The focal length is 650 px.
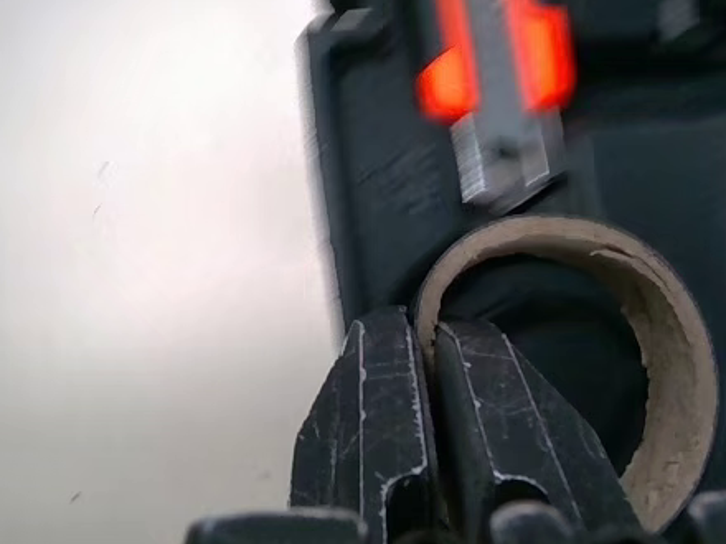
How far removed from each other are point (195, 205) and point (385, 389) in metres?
0.09

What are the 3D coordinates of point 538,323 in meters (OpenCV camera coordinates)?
(0.033, 0.010, 0.121)

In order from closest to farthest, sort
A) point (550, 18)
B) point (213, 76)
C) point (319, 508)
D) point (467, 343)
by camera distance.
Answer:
point (319, 508)
point (467, 343)
point (550, 18)
point (213, 76)

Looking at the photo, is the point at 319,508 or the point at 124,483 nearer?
the point at 319,508

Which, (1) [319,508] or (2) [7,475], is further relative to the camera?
(2) [7,475]

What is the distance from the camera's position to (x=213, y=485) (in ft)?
0.43

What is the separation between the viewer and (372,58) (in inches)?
5.47

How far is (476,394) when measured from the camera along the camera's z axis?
75mm

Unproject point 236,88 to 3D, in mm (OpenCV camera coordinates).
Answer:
(-31, -45, 162)

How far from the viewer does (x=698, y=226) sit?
12.2 centimetres

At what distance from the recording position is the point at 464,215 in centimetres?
12.4

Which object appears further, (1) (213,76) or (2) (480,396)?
(1) (213,76)

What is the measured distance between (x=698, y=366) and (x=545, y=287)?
0.03 meters

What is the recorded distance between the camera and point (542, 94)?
12.8 centimetres

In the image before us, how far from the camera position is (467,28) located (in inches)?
5.25

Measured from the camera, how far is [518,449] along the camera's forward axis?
2.59 inches

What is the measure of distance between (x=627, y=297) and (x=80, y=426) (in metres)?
0.12

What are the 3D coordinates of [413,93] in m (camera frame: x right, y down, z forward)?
(0.011, -0.037, 0.136)

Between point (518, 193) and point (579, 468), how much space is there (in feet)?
0.23

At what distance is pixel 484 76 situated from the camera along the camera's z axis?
13.0 cm

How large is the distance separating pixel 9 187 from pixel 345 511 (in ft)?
0.44

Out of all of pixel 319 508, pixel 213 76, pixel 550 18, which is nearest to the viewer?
pixel 319 508

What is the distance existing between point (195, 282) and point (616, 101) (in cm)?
9.9
